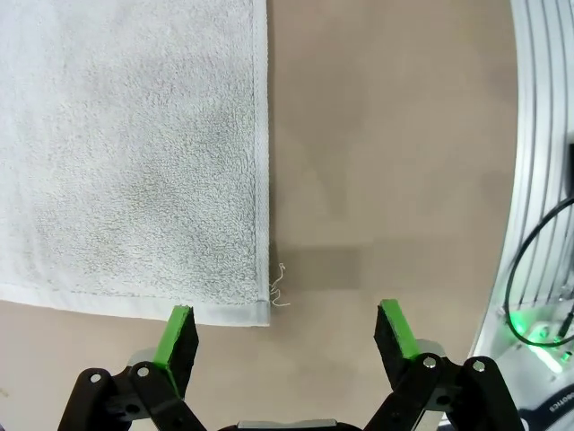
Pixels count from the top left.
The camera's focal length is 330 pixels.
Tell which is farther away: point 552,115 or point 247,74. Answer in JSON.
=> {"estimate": "point 552,115"}
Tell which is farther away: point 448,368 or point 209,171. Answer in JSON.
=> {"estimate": "point 209,171"}
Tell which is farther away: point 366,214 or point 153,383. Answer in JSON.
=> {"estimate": "point 366,214"}
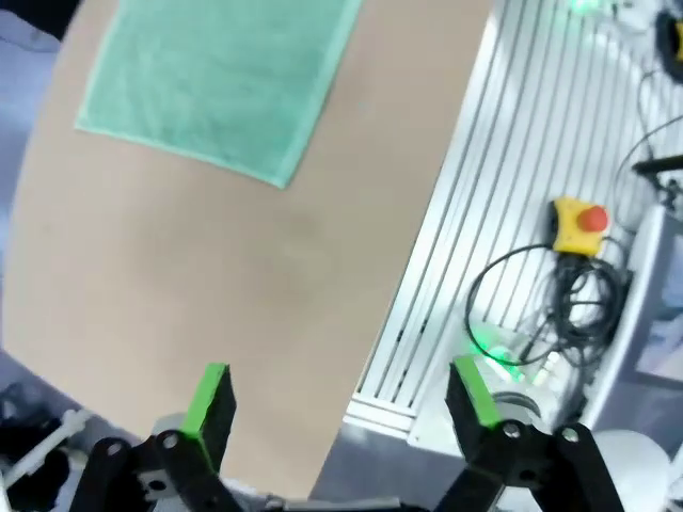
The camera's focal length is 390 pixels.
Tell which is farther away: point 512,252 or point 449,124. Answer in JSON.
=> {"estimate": "point 512,252"}
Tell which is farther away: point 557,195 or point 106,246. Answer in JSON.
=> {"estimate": "point 557,195"}
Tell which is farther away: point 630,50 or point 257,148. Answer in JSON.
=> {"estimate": "point 630,50"}
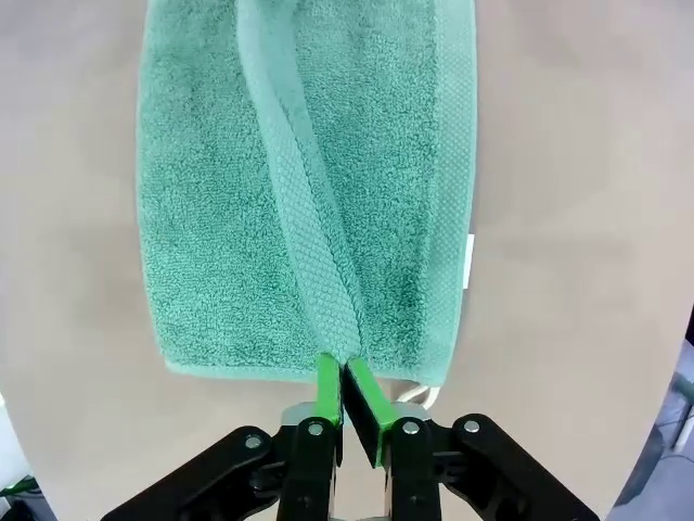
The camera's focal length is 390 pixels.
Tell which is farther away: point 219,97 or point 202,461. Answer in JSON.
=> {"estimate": "point 219,97"}
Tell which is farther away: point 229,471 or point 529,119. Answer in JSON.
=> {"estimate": "point 529,119"}
